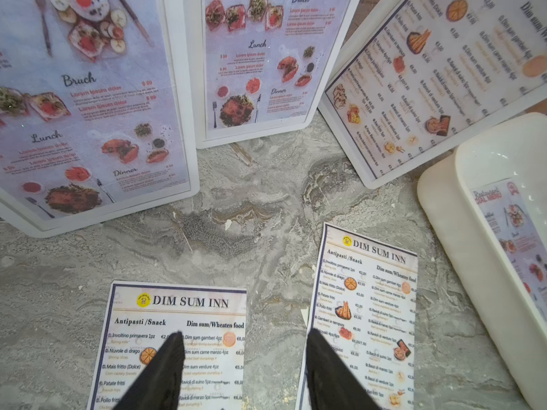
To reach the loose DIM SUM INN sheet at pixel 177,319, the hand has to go left.
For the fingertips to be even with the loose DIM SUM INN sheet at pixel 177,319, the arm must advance 9.8 cm.
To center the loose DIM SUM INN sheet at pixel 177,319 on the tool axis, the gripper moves 6.7 cm to the left and 11.0 cm down.
